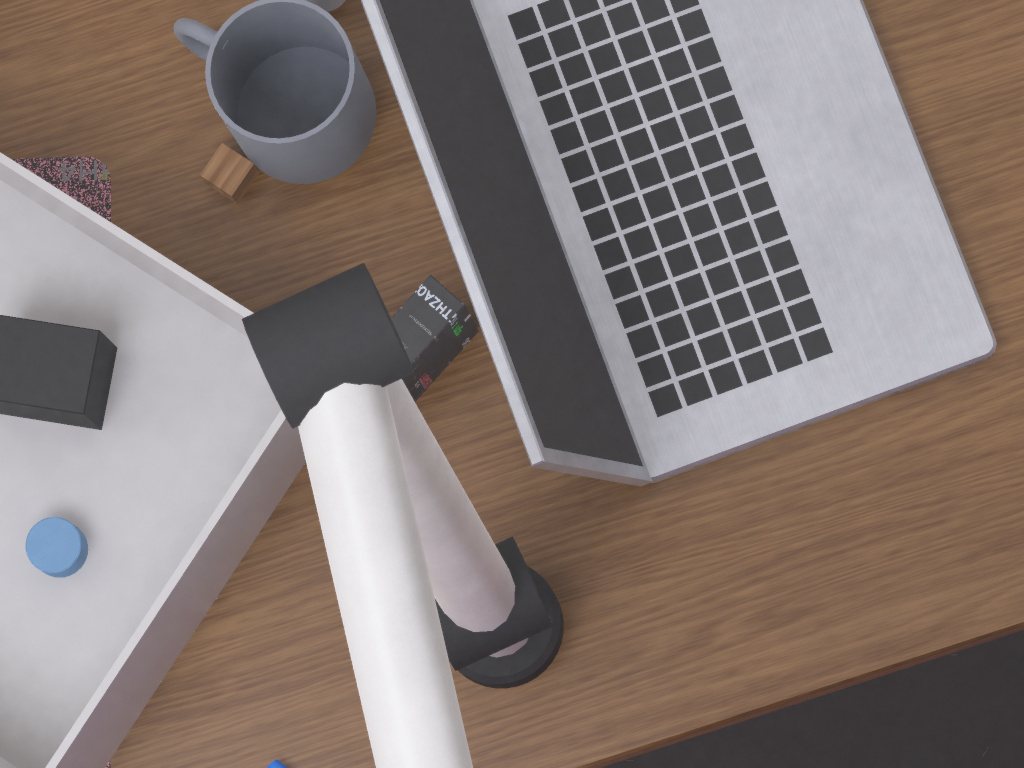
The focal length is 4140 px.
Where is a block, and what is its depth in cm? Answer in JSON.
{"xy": [229, 173], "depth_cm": 249.0}
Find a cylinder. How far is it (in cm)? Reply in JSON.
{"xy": [56, 547], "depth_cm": 245.5}
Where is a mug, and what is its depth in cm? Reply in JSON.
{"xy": [287, 88], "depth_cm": 251.6}
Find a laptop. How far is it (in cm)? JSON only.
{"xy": [680, 218], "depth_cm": 247.4}
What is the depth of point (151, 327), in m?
2.498
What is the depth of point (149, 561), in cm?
247.3
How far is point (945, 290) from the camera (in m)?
2.453
